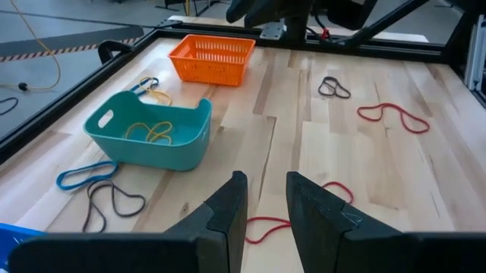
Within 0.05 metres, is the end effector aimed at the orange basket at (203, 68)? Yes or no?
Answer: No.
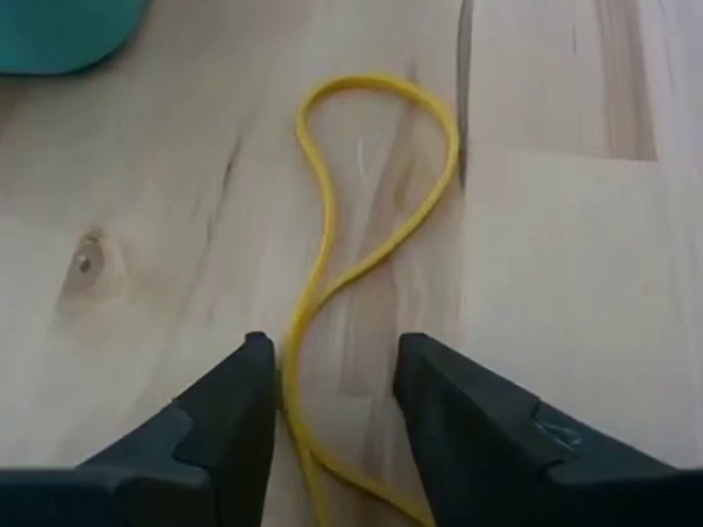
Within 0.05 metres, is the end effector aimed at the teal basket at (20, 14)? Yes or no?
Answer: No.
